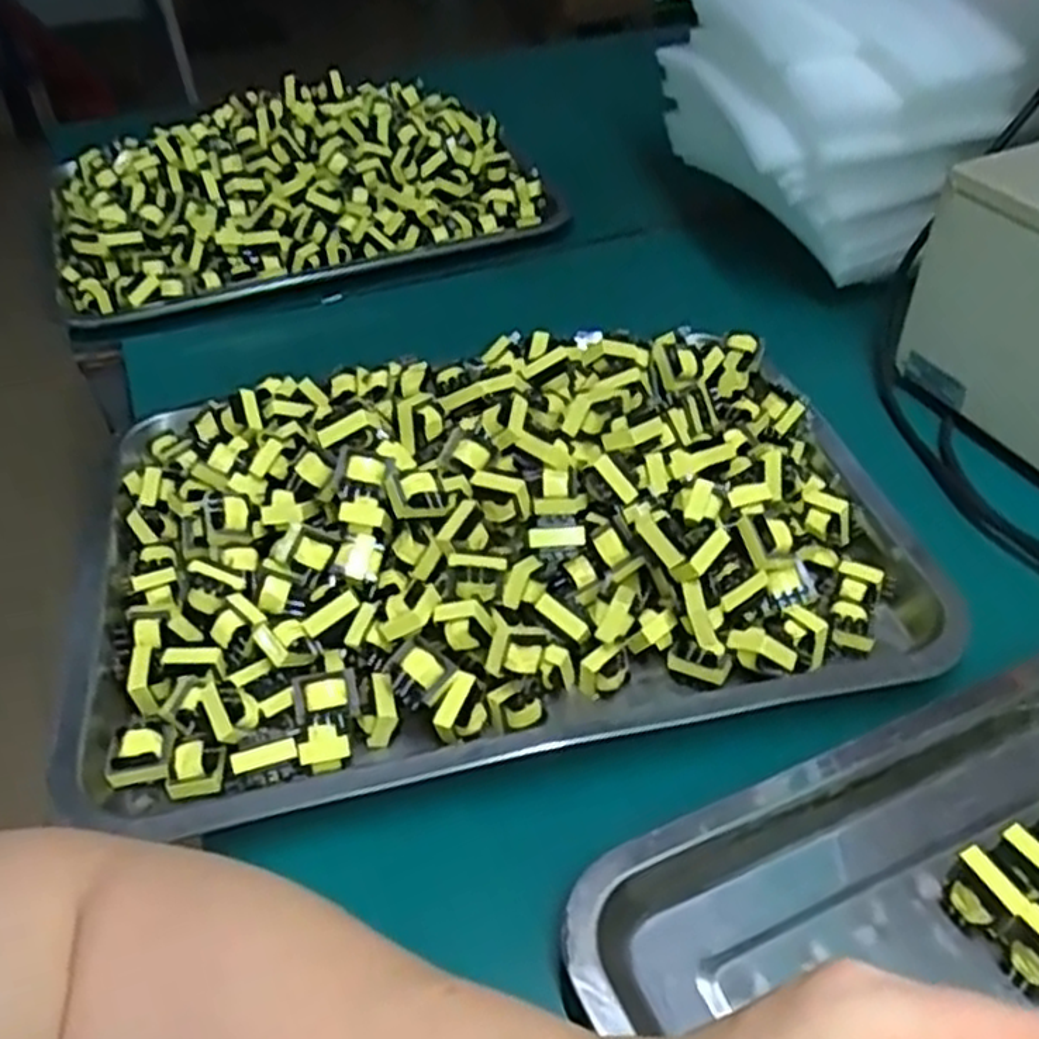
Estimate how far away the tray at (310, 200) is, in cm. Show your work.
Endpoints: (54, 274), (539, 171)
True span ≈ 38.3 cm
Span in pixels = sqrt((539 - 54)^2 + (274 - 171)^2) = 496 px
Focal length ≈ 940 px
Distance = focal length * true span / span in pixels = 940 * 38.3 / 496 = 72.6 cm
